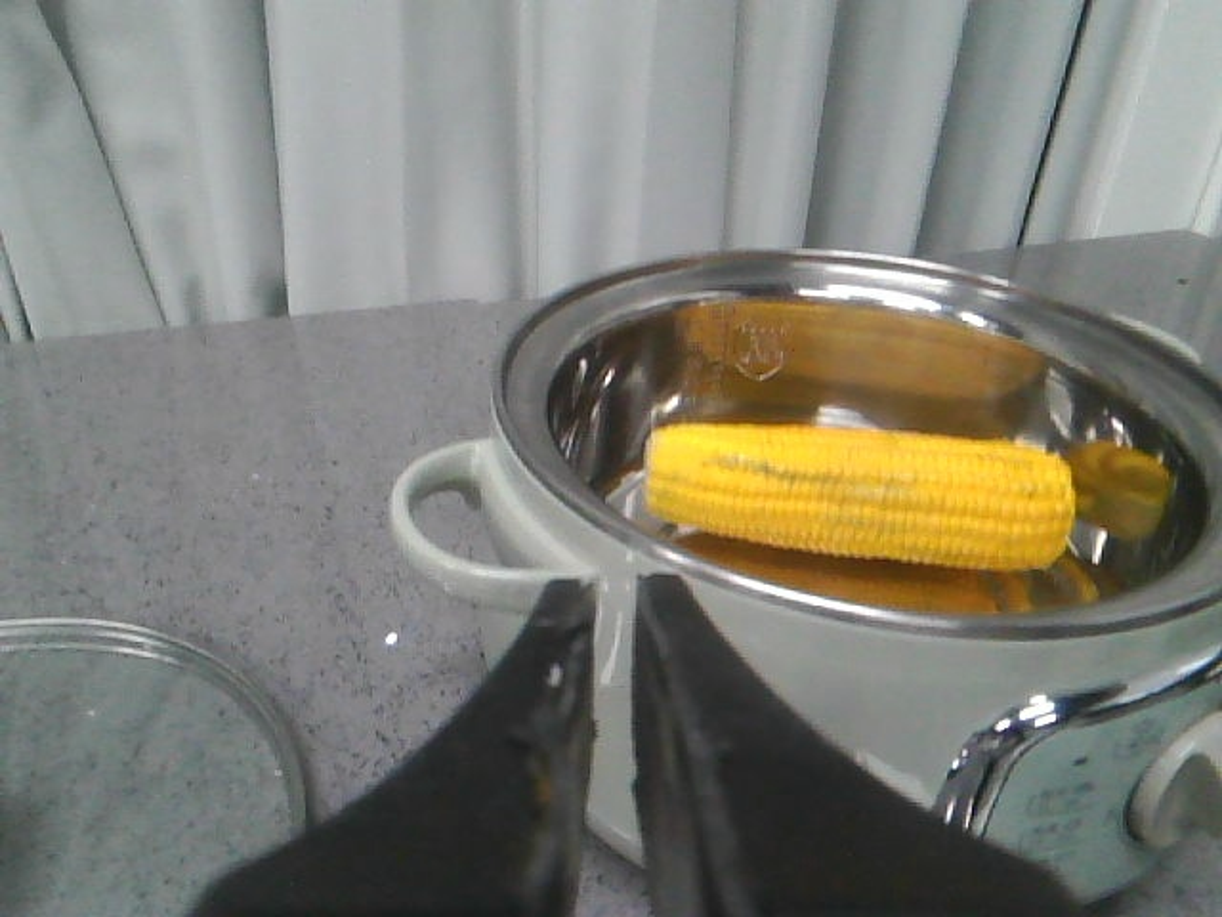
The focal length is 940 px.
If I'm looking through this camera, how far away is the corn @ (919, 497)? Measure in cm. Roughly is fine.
32 centimeters.
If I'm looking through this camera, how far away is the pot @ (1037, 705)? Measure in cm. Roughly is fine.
21 centimeters.
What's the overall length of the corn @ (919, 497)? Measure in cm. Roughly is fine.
15 centimeters.
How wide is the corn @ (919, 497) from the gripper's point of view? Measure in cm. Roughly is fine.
5 centimeters.
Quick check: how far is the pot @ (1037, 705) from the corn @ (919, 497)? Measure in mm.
120 millimeters.
